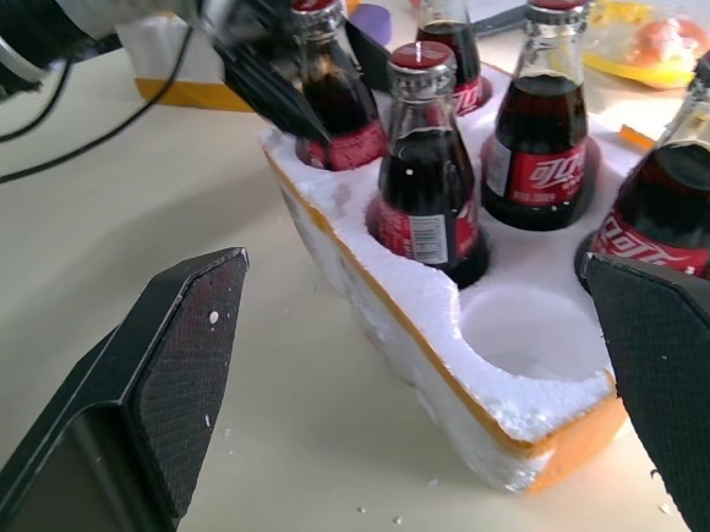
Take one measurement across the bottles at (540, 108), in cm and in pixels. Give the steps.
Physical size ≈ 3.9 cm
Opposite edges: (501, 106), (585, 112)
Apparent size = √((585 − 501)² + (112 − 106)²) = 84 px
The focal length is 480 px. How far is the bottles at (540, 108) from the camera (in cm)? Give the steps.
Distance = focal length × physical size ÷ apparent size = 480 × 3.9 ÷ 84 = 22.3 cm
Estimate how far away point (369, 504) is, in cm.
24.8
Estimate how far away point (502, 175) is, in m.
0.255
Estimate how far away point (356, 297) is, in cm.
28.2
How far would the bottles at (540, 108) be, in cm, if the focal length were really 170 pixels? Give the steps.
Distance = focal length × physical size ÷ apparent size = 170 × 3.9 ÷ 84 = 7.9 cm
